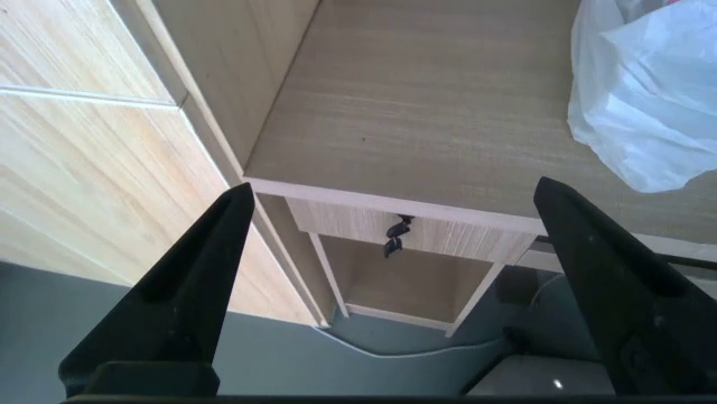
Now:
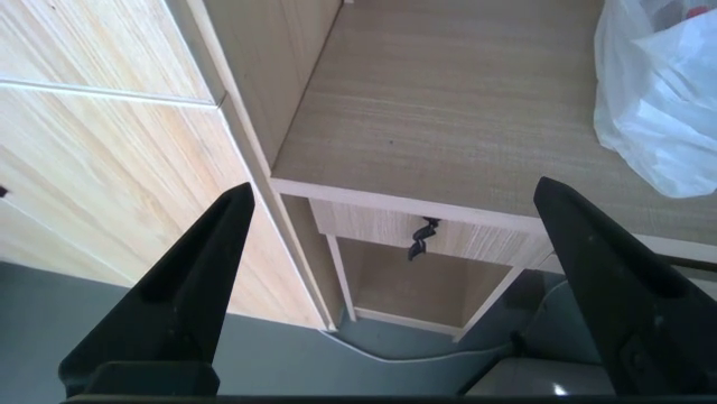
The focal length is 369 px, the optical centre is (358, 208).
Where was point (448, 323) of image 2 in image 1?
[439, 319]
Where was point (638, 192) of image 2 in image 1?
[610, 187]
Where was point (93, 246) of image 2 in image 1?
[81, 245]
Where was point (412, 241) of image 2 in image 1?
[387, 238]
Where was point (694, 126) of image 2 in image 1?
[661, 120]
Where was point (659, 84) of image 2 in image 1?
[626, 78]
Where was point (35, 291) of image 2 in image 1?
[33, 290]
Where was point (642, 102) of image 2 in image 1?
[611, 96]
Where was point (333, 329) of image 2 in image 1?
[325, 325]
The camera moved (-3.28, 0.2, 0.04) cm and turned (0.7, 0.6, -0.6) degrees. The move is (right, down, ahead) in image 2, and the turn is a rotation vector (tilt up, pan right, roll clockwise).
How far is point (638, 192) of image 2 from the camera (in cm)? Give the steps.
Same point in image 1: (610, 187)
Lens distortion: small
Without the rotation = (610, 187) rotated by (-0.7, -0.6, 0.6) degrees = (604, 194)
Shift in x = 604 - 638 = -34 px
Pixels from centre = 604 - 358 = 246 px
Depth = (focal length * move right - pixels from centre * move ahead) / shift = (369 * (-3.28) - 246 * 0.04) / (-34) = (-1210.32 - 9.84) / (-34) = -1220.16 / (-34) = 35.9 cm
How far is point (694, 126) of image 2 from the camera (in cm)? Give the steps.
Same point in image 1: (661, 120)
Lens distortion: small
Without the rotation = (661, 120) rotated by (-0.7, -0.6, 0.6) degrees = (655, 129)
Shift in x = 655 - 694 = -39 px
Pixels from centre = 655 - 358 = 297 px
Depth = (focal length * move right - pixels from centre * move ahead) / shift = (369 * (-3.28) - 297 * 0.04) / (-39) = (-1210.32 - 11.88) / (-39) = -1222.2 / (-39) = 31.3 cm
